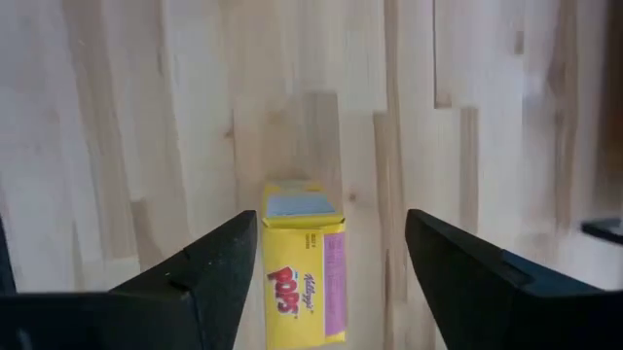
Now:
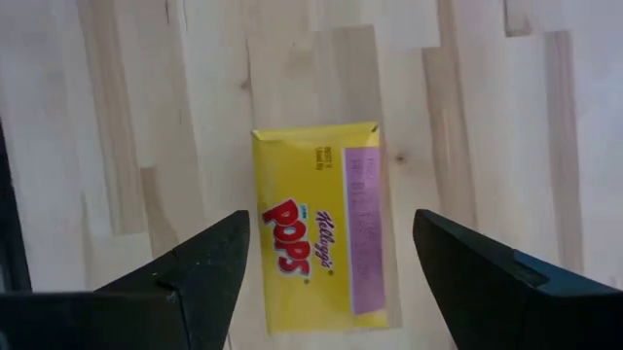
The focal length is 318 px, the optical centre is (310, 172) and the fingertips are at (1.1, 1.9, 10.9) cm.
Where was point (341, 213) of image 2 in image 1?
[320, 274]
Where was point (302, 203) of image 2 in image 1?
[295, 269]
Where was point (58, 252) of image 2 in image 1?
[49, 274]
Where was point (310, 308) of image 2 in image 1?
[297, 334]
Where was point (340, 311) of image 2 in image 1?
[316, 335]
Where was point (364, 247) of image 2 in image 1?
[333, 295]
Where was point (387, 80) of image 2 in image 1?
[346, 137]
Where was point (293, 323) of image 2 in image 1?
[285, 343]
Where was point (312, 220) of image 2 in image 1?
[301, 279]
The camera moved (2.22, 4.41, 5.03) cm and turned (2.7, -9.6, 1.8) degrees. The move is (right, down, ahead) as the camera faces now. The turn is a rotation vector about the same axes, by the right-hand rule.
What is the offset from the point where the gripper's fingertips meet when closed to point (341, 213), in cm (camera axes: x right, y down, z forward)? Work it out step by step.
In image 1: (320, 274)
Lens distortion: small
Corrected for the turn = (320, 274) rotated by (-2.7, 9.6, -1.8) degrees = (378, 292)
Disparity in y = 292 - 213 = 79 px
Pixels from centre = 292 - 172 = 120 px
Depth = (focal length * move down - pixels from centre * move ahead) / disparity = (318 * 4.41 - 120 * 5.03) / 79 = (1402.38 - 603.6) / 79 = 798.78 / 79 = 10.1 cm
Right of the camera = (x - centre x) * depth / focal length = (341 - 310) * 10.1 / 318 = 1.0 cm
Down from the camera = (y - centre y) * depth / focal length = (213 - 172) * 10.1 / 318 = 1.3 cm
Offset = (right, down, depth) - fingertips = (1.0, 1.3, 10.1) - (1.1, 1.9, 10.9) = (-0.1, -0.6, -0.8) cm
Between the fingers? yes
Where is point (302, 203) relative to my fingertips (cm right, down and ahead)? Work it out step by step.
In image 1: (295, 269)
Lens distortion: small
Corrected for the turn = (295, 269) rotated by (-2.7, 9.6, -1.8) degrees = (352, 286)
Disparity in y = 286 - 203 = 83 px
Pixels from centre = 286 - 172 = 114 px
Depth = (focal length * move down - pixels from centre * move ahead) / disparity = (318 * 4.41 - 114 * 5.03) / 83 = (1402.38 - 573.42) / 83 = 828.96 / 83 = 10.0 cm
Right of the camera = (x - centre x) * depth / focal length = (302 - 310) * 10.0 / 318 = -0.3 cm
Down from the camera = (y - centre y) * depth / focal length = (203 - 172) * 10.0 / 318 = 1.0 cm
Offset = (right, down, depth) - fingertips = (-0.3, 1.0, 10.0) - (1.1, 1.9, 10.9) = (-1.4, -0.9, -0.9) cm
Between the fingers? maybe
